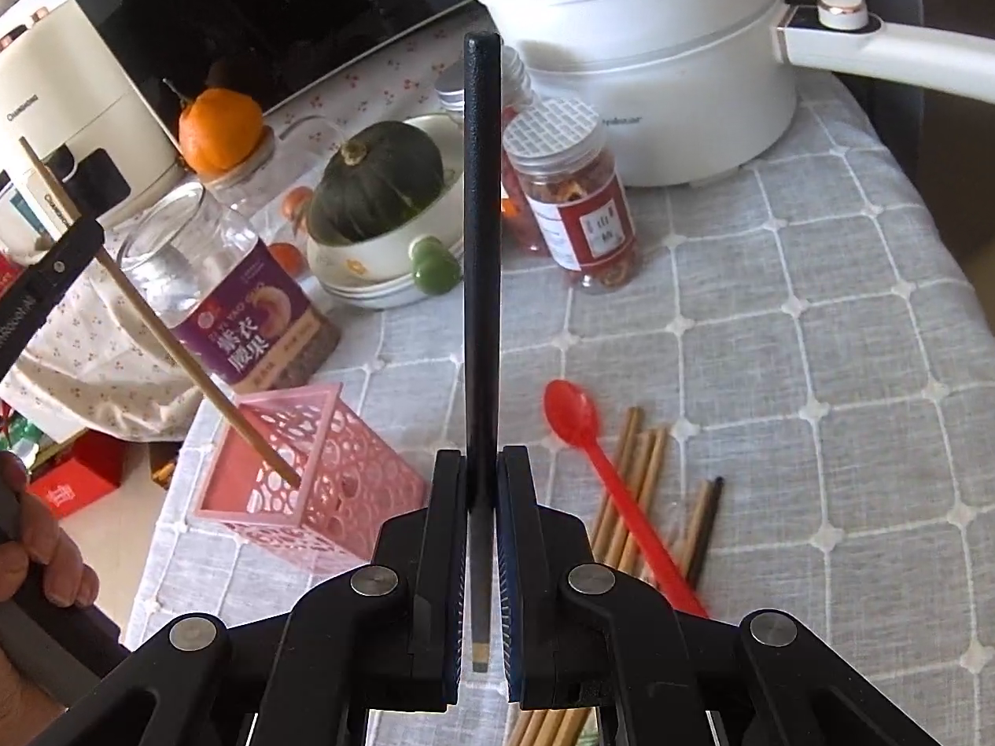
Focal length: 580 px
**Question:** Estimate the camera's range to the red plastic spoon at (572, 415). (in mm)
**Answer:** 322 millimetres

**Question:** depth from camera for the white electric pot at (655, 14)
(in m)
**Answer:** 0.303 metres

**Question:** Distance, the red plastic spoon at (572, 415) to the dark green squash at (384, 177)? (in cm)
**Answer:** 21.4 centimetres

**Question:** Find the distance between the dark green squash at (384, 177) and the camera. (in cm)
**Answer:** 40.6 centimetres

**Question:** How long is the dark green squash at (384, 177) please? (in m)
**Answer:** 0.119 metres

